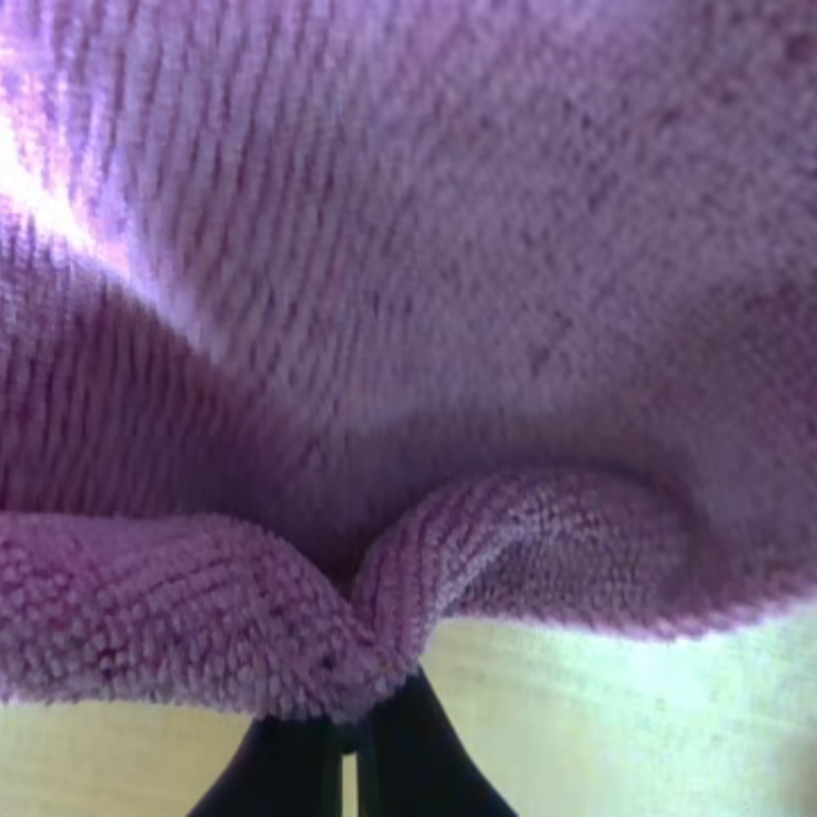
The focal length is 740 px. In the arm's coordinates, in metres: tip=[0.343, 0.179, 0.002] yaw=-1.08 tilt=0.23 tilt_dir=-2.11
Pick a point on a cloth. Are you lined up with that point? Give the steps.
Cloth: at (216, 337)
Where the gripper would land: (323, 570)
Gap right in the image ≈ -0.012 m
Gap up in the image ≈ 0.039 m
Image right, in the arm's axes = (cos(yaw), sin(yaw)) = (cos(-1.08), sin(-1.08)) = (0.471, -0.882)
Image up, in the arm's axes = (-sin(yaw), cos(yaw)) = (0.882, 0.471)
Move = gap right × image right + gap up × image up = -0.012 × (0.471, -0.882) + 0.039 × (0.882, 0.471) = (0.029, 0.029) m
Target = tip + move = (0.343, 0.179) + (0.029, 0.029) = (0.372, 0.208) m
Distance to move = √(0.029² + 0.029²) = 0.041 m
Lined up (within 0.02 m)? 0.041 ≥ 0.02, so no
